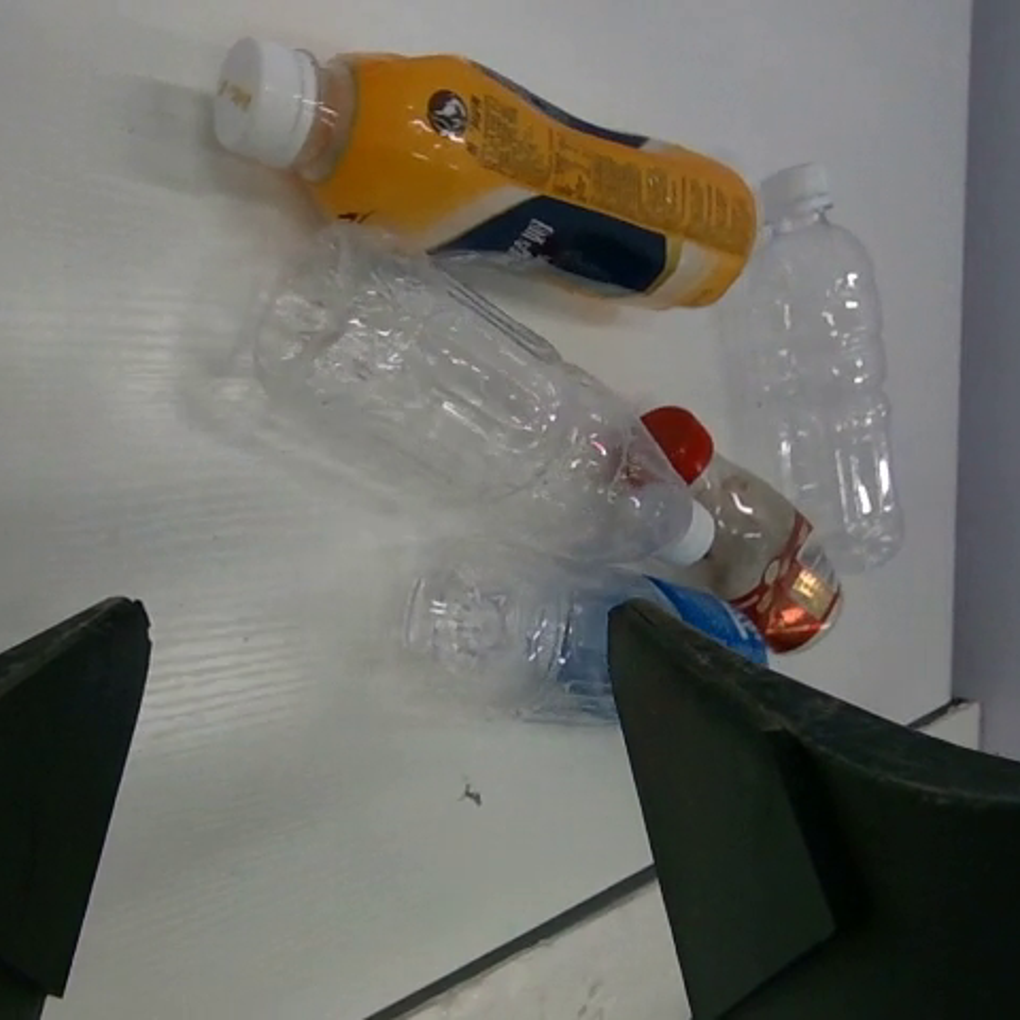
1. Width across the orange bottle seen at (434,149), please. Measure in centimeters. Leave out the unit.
5.3
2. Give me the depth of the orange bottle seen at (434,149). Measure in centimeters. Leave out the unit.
23.3
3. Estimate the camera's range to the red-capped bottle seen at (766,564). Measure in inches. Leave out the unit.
15.3
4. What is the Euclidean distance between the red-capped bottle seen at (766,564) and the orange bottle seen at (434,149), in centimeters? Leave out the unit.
25.5
